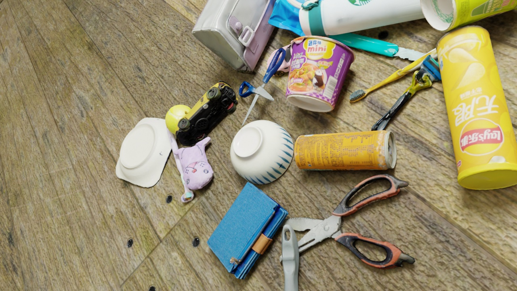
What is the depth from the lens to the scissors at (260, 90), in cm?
69.9
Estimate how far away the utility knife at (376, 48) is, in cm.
63.7
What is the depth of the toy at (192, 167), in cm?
73.2
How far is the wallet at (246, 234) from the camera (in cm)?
61.6
